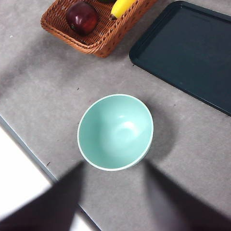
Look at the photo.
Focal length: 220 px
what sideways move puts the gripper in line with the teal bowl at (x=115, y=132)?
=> Right 0.4 cm.
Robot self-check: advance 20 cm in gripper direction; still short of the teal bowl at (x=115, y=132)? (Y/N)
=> Y.
